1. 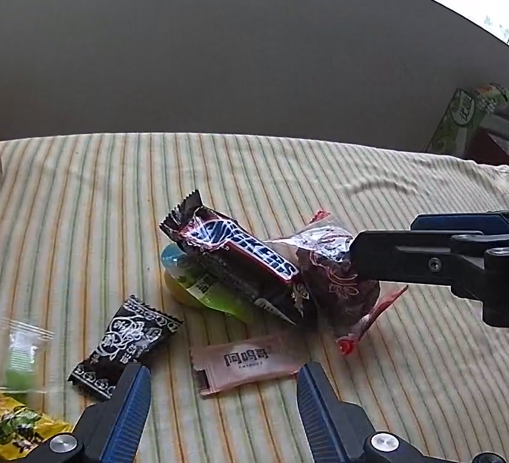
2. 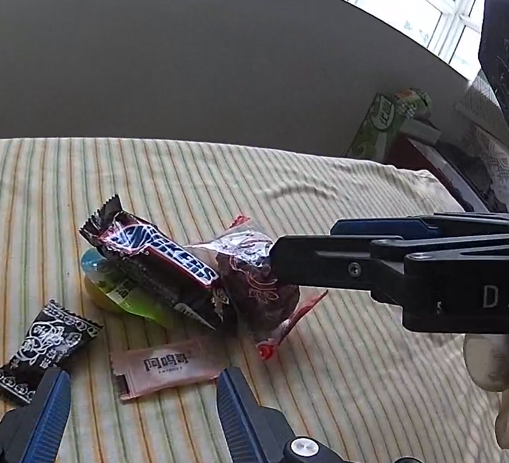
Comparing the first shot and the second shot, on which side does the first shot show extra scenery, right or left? left
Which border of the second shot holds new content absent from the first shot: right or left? right
